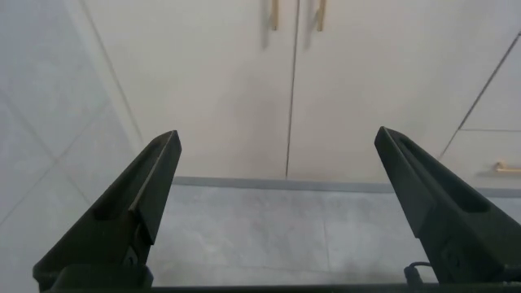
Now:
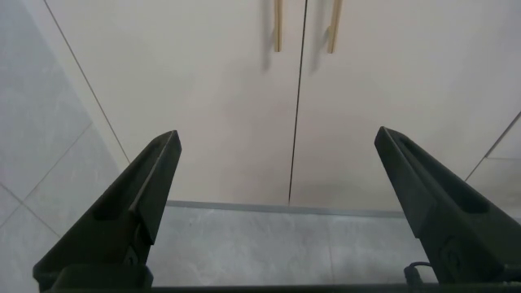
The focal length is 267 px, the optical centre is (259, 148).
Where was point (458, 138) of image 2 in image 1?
[434, 111]
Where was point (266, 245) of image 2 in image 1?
[266, 217]
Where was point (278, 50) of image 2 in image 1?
[275, 29]
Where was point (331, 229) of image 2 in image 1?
[325, 204]
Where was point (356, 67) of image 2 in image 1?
[343, 45]
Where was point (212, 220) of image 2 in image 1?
[216, 196]
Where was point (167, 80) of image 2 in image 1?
[179, 59]
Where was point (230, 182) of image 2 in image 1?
[233, 156]
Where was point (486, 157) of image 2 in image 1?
[459, 129]
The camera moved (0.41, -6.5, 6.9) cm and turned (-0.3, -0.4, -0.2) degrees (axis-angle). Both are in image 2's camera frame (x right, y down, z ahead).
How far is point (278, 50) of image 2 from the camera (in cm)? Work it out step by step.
In image 1: (275, 29)
Lens distortion: small
With the camera's turn undone = (275, 29) rotated by (0.3, 0.4, 0.2) degrees = (277, 27)
Shift in y = 27 - 50 = -23 px
Pixels from centre = 27 - 148 = -121 px
Depth = (focal length * move down - pixels from centre * move ahead) / shift = (267 * (-6.5) - (-121) * 6.9) / (-23) = (-1735.5 - (-834.9)) / (-23) = -900.6 / (-23) = 39.2 cm
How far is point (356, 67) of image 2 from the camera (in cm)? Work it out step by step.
In image 1: (343, 45)
Lens distortion: small
With the camera's turn undone = (343, 45) rotated by (0.3, 0.4, 0.2) degrees = (346, 43)
Shift in y = 43 - 67 = -24 px
Pixels from centre = 43 - 148 = -105 px
Depth = (focal length * move down - pixels from centre * move ahead) / shift = (267 * (-6.5) - (-105) * 6.9) / (-24) = (-1735.5 - (-724.5)) / (-24) = -1011 / (-24) = 42.1 cm
